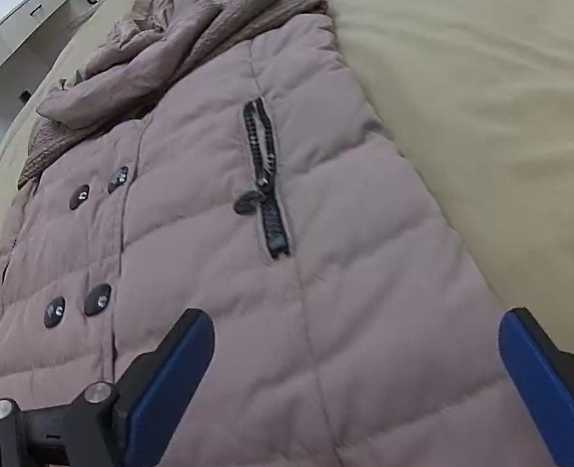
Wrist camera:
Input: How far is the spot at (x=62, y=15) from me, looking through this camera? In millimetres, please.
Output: Its depth is about 2025 mm.
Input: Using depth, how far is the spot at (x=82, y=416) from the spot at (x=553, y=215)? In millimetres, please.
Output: That's roughly 199 mm.
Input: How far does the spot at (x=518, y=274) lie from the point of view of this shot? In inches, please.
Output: Its depth is about 6 in.
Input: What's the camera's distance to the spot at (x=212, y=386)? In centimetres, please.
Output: It's roughly 18 cm from the lens.
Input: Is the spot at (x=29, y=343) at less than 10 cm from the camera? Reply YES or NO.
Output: NO
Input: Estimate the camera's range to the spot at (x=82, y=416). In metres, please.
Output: Looks like 0.07 m.
